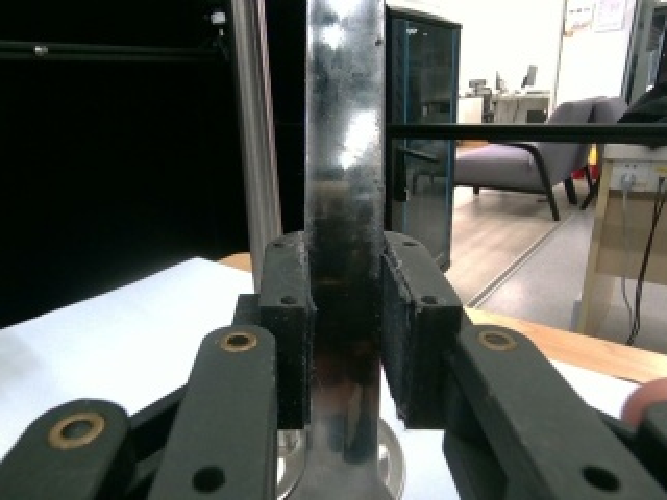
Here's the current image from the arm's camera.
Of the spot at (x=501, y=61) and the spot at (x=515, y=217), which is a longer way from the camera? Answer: The spot at (x=501, y=61).
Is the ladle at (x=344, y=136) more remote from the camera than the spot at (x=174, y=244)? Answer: No.
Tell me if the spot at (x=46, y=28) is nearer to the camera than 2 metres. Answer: Yes.
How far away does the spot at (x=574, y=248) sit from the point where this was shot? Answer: 2.67 metres.
